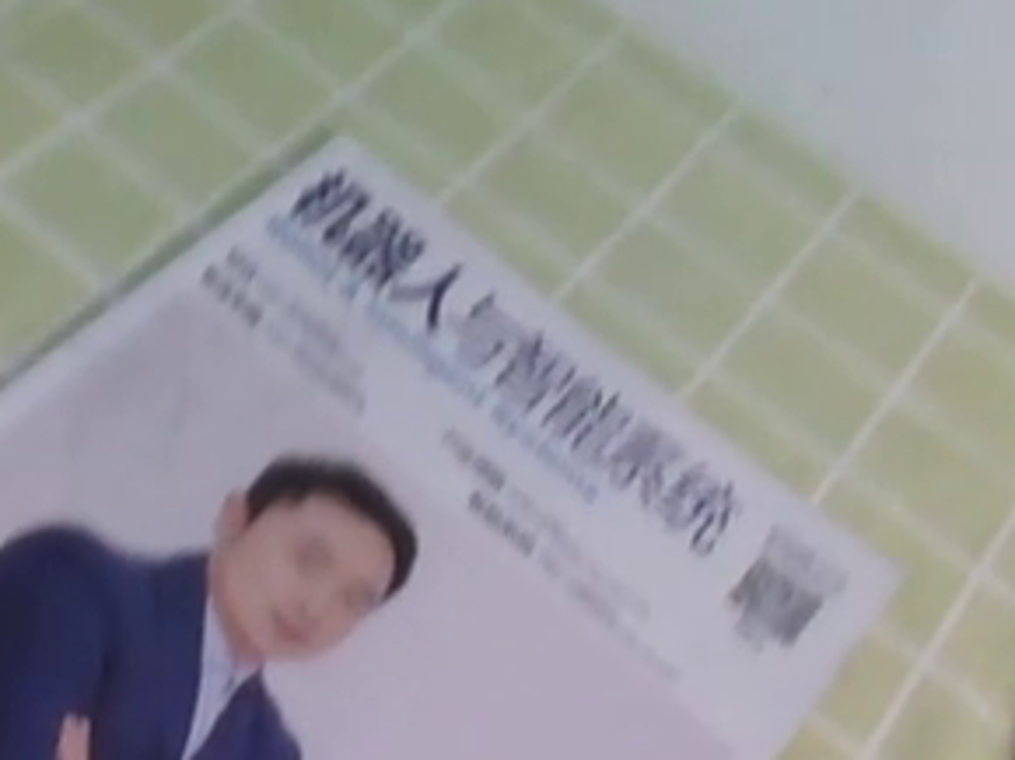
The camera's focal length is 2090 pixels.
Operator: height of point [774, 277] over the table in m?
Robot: roughly 0.000 m
